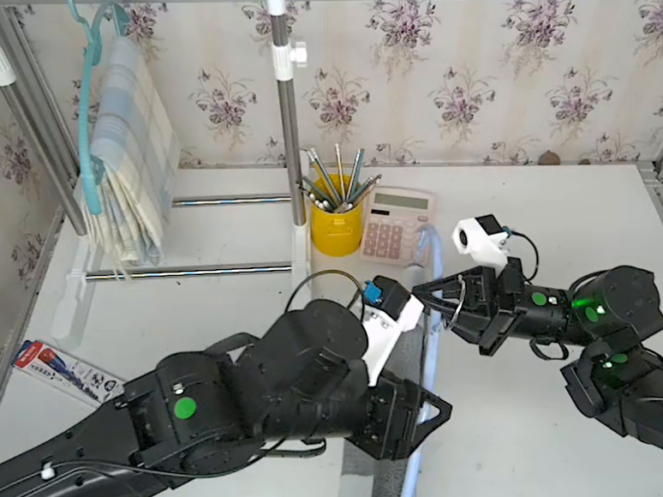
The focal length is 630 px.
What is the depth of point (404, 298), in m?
0.564
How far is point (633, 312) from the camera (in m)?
0.565
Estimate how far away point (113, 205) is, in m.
0.835
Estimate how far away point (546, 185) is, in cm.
121.9
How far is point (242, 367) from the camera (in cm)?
47.2
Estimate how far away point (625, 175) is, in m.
1.242
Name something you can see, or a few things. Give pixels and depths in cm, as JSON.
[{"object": "teal plastic hanger", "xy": [95, 168], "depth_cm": 77.5}, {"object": "blue cream plaid scarf", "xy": [135, 159], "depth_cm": 84.9}, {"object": "bundle of pencils", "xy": [337, 188], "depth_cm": 107.0}, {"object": "red blue white packet", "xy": [44, 362], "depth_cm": 94.7}, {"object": "pink calculator", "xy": [392, 217], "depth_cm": 112.5}, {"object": "yellow pencil cup", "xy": [332, 234], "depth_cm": 103.5}]
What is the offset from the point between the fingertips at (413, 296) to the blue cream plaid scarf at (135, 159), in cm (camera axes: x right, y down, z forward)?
-35.5, -16.1, 21.0
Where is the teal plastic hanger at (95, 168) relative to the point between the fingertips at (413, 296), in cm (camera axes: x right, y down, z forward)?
-38.0, -14.3, 13.6
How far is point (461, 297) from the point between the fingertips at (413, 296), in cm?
6.3
